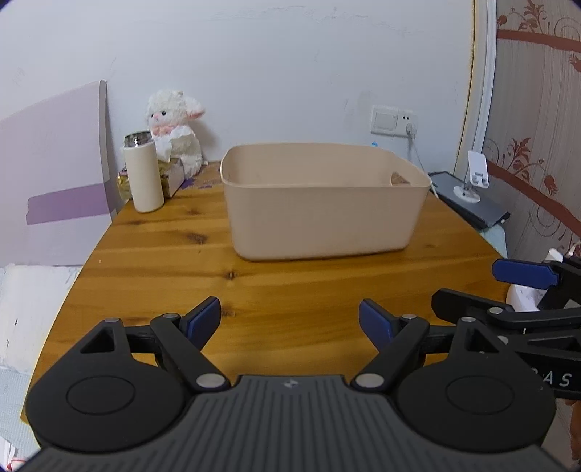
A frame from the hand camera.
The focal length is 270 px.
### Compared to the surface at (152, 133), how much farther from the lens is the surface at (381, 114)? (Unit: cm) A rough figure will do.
approximately 18 cm

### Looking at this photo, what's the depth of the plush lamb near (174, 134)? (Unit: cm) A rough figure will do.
approximately 56 cm

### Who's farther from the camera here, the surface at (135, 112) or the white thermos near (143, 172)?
the surface at (135, 112)

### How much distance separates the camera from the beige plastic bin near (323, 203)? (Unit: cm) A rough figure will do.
approximately 32 cm

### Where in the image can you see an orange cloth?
not found

